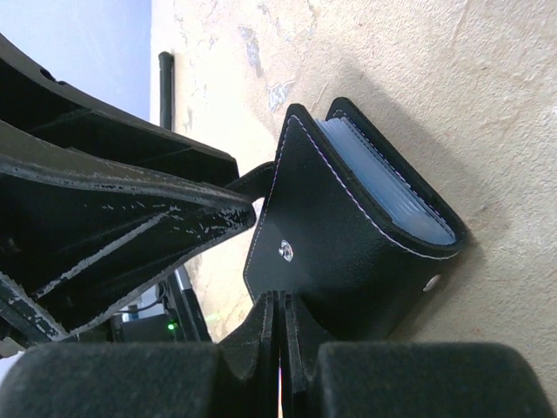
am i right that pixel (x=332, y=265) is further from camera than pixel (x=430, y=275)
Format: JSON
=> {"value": true}
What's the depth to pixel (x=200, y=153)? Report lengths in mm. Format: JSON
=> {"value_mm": 164}
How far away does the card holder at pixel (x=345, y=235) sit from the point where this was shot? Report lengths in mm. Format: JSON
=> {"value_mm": 115}
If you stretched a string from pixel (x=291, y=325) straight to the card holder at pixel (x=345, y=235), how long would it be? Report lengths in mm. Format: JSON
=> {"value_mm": 33}
